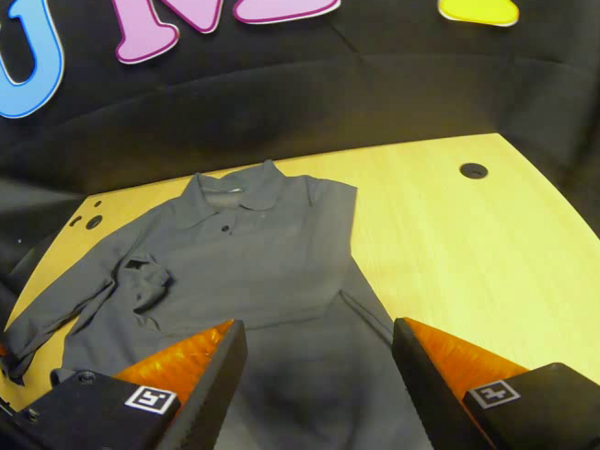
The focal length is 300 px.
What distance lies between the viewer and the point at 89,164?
58.1 cm

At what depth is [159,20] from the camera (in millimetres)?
299

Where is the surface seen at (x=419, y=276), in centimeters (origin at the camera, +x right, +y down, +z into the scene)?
(14.9, 7.6, 34.6)

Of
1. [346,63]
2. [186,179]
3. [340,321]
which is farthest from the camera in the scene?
[186,179]

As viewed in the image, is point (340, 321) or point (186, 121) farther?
point (186, 121)

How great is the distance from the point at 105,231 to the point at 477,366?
71.0cm

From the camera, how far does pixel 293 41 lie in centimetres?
36.8

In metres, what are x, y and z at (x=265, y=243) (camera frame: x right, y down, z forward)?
(-0.052, 0.032, 0.441)

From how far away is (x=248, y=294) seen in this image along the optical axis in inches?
14.31

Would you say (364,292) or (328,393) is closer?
(328,393)

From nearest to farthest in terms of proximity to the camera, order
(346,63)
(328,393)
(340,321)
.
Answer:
(328,393)
(340,321)
(346,63)

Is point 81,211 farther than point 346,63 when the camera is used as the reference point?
Yes

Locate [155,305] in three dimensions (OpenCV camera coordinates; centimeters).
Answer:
(-20.9, 13.5, 37.8)

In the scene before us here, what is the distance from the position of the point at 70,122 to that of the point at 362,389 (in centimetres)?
72.6

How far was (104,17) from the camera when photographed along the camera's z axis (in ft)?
0.887

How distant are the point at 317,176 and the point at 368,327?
0.355 m

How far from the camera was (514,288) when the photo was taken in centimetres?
28.8

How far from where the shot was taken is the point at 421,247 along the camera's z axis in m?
0.382

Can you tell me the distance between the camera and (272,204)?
0.517 metres

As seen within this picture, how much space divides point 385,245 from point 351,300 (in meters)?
0.115

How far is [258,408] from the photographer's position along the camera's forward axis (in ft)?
0.807

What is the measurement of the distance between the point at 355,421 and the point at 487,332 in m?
0.176

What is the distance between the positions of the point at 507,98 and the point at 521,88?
44 millimetres
